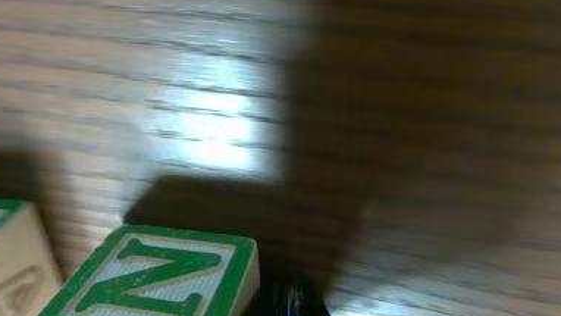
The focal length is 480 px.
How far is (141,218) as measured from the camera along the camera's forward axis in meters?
0.094

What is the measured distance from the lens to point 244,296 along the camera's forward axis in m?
0.080

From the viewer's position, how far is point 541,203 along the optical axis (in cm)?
7.6

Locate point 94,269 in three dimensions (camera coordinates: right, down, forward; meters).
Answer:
(-0.032, 0.019, 0.083)

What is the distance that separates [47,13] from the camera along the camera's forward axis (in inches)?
3.10

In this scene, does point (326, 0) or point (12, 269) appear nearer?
point (326, 0)

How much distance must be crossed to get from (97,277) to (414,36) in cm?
6.5

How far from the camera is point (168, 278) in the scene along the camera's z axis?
3.18 inches

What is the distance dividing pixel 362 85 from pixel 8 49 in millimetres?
62

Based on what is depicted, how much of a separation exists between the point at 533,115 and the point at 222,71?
48 mm

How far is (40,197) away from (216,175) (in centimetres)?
3.9

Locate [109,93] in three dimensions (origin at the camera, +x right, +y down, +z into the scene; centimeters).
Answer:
(-3.0, -1.1, 8.4)

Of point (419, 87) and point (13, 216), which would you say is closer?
point (419, 87)

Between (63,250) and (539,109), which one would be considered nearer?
(539,109)

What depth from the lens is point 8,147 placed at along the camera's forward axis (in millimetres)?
93

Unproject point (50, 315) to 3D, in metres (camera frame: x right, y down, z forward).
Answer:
(-0.036, 0.025, 0.076)

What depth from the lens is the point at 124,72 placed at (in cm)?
8.2

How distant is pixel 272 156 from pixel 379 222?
0.022m

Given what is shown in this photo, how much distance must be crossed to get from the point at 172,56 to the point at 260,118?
1.8 centimetres

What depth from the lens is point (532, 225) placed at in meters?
0.078

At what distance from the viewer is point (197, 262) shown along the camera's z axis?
0.084 metres
